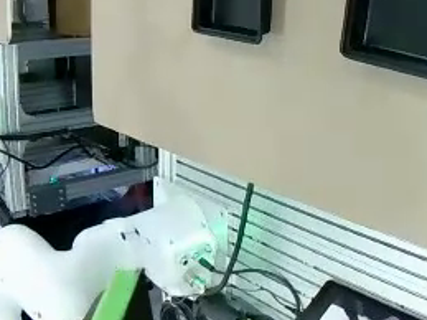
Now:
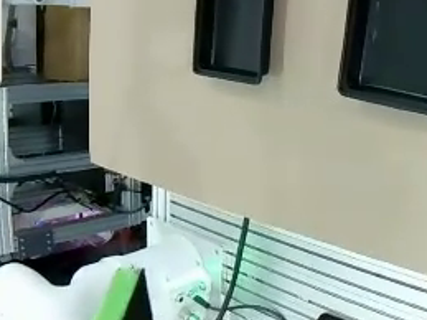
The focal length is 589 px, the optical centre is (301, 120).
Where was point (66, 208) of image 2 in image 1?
[81, 163]
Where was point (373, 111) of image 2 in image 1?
[378, 74]
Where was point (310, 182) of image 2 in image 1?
[312, 147]
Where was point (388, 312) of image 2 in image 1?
[395, 282]
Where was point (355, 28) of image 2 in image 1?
out of view
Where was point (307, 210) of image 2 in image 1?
[309, 177]
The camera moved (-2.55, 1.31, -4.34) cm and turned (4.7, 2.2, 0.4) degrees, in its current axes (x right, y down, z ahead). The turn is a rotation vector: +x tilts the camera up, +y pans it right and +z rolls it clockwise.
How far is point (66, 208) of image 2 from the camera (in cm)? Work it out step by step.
Match in image 1: (81, 163)
Lens distortion: too large to triangulate
Estimated depth ≈ 242.2 cm
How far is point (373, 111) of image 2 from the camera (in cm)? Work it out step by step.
Match in image 1: (378, 74)
Lens distortion: small
Without the rotation = (378, 74) rotated by (-4.7, -2.2, -0.4) degrees = (355, 122)
Parallax in x = 355 − 373 = -18 px
Pixels from centre = 355 − 301 = 54 px
Depth = (focal length × move right − pixels from centre × move ahead) ÷ parallax = (589 × (-2.55) − 54 × (-4.34)) ÷ (-18) = (-1501.95 − (-234.36)) ÷ (-18) = -1267.59 ÷ (-18) = 70.4 cm
